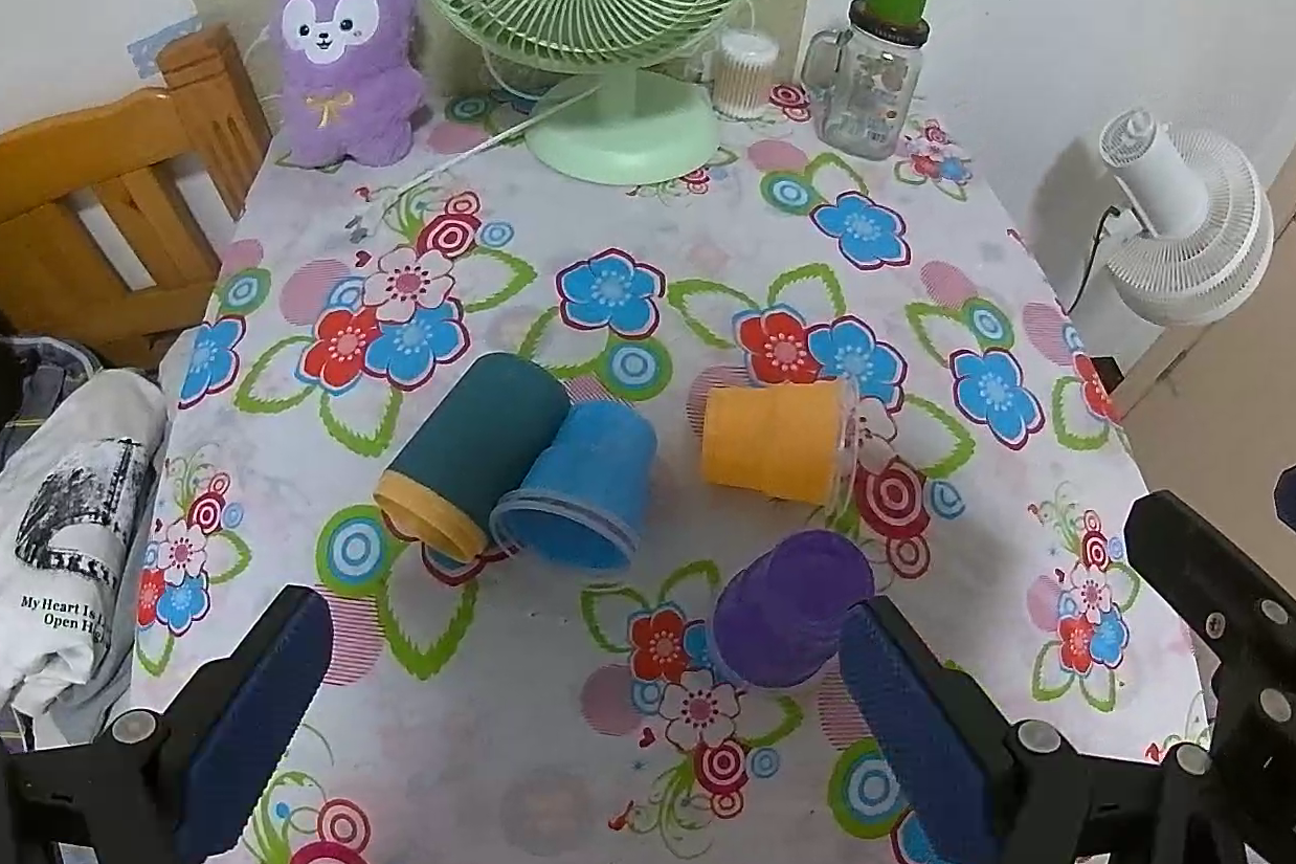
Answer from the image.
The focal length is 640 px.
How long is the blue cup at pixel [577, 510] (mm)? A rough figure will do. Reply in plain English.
around 92 mm
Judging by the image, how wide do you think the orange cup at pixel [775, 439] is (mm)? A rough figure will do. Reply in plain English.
Around 76 mm, I'd say.
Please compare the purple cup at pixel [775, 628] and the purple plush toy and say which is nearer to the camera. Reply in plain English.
The purple cup, I think.
